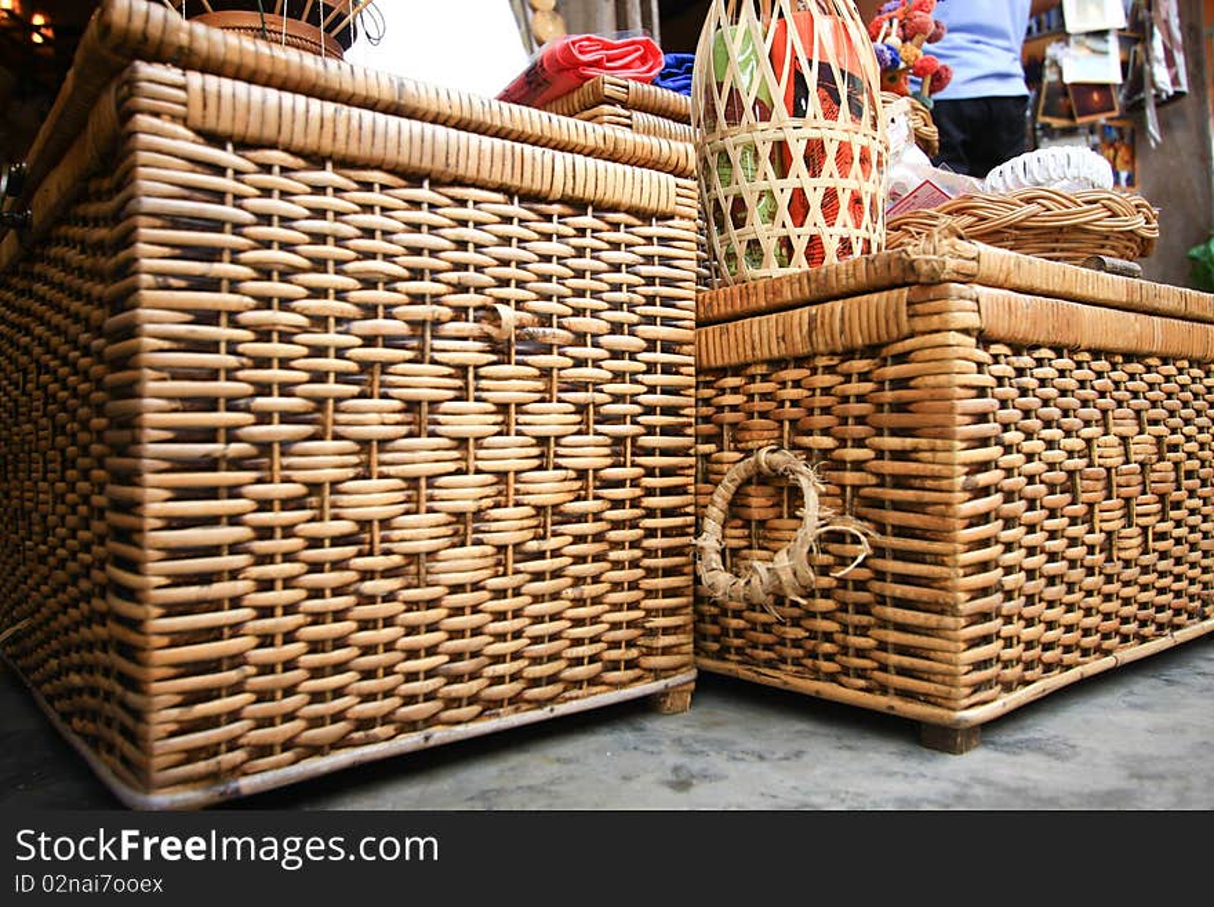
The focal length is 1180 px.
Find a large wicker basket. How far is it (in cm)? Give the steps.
Pixel: (1040, 222)
Opposite edges: (891, 220), (1156, 225)
Apparent size = sqrt((1156 - 891)^2 + (225 - 220)^2) = 265 px
Actual size: about 33.5 cm
Distance = focal length * actual size / apparent size = 1180 * 33.5 / 265 = 149.2 cm
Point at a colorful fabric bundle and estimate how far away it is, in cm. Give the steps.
Pixel: (582, 66)
Opposite edges: (498, 94), (661, 49)
Apparent size = sqrt((661 - 498)^2 + (94 - 49)^2) = 169 px
Actual size: about 21.5 cm
Distance = focal length * actual size / apparent size = 1180 * 21.5 / 169 = 150.1 cm
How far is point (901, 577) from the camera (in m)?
1.223
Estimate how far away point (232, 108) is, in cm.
105.4
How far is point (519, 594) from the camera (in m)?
1.209
